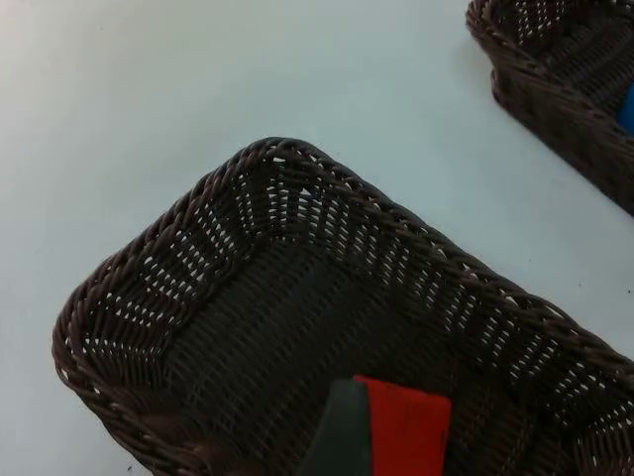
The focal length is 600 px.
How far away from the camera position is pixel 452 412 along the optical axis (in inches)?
13.59

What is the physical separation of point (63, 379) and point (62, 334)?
0.026 meters

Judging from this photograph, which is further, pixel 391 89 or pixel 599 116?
pixel 391 89

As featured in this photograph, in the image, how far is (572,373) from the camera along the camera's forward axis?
0.319 meters

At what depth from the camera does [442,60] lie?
0.496 meters

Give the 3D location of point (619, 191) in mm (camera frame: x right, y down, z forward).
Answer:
(205, -43, 412)

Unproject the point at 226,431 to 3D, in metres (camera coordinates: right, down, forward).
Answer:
(-0.050, 0.099, 0.339)

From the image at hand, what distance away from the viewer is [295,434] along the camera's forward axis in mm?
342

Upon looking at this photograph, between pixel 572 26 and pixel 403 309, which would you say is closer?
pixel 403 309

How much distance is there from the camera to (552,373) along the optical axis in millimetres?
325

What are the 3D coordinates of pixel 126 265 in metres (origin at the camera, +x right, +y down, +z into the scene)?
(-0.105, 0.006, 0.336)

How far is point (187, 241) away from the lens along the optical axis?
1.176ft

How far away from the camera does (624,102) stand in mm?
425

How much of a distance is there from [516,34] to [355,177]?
0.667ft

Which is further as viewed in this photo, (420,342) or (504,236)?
(504,236)

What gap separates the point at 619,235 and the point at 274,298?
0.782ft

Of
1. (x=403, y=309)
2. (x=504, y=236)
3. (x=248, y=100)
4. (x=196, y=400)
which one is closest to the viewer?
(x=196, y=400)

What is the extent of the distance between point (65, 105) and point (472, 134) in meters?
0.313

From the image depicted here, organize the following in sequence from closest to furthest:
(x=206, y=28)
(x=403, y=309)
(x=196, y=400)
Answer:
(x=196, y=400), (x=403, y=309), (x=206, y=28)

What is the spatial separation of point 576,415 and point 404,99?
0.869 ft

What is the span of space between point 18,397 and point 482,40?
0.372 meters

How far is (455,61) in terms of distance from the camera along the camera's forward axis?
495 mm

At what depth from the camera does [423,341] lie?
0.365m
